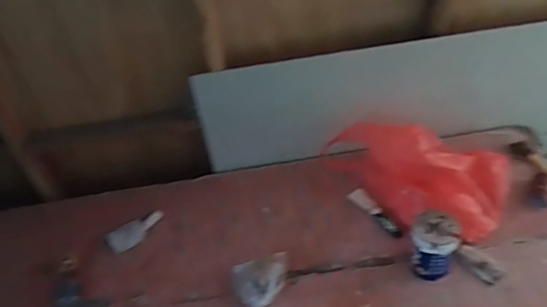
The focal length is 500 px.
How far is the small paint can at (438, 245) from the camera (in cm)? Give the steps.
Edge pixels: (433, 210), (433, 280)
Actual span across the view ≈ 17.5 cm
Span in pixels = 280 - 210 = 70 px
Distance = focal length * actual span / span in pixels = 500 * 17.5 / 70 = 125.0 cm
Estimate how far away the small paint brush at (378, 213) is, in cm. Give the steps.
Edge pixels: (352, 191), (402, 234)
Actual span across the view ≈ 18.7 cm
Span in pixels = sqrt((402 - 352)^2 + (234 - 191)^2) = 66 px
Distance = focal length * actual span / span in pixels = 500 * 18.7 / 66 = 141.7 cm
